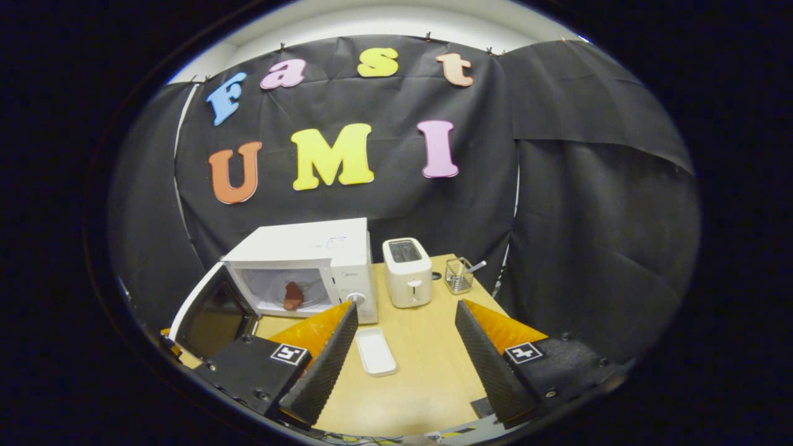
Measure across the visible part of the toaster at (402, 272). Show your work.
Physical size ≈ 12.6 cm
Endpoints: (386, 274), (431, 269)
Size in the image = √((431 − 386)² + (274 − 269)²) = 45 px
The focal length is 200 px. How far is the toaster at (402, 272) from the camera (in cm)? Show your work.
Depth = focal length × physical size / size in the image = 200 × 12.6 / 45 = 56.0 cm
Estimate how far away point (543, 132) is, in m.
0.594
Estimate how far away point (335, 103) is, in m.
0.682
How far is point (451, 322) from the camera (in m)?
0.497
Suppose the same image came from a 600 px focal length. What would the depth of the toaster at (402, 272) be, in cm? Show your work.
Depth = focal length × physical size / size in the image = 600 × 12.6 / 45 = 168.0 cm
